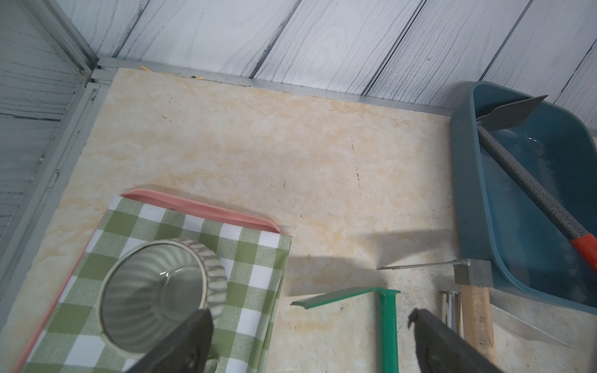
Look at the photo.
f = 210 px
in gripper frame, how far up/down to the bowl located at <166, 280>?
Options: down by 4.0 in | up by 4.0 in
down by 4.0 in
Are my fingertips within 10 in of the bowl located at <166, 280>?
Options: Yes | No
Yes
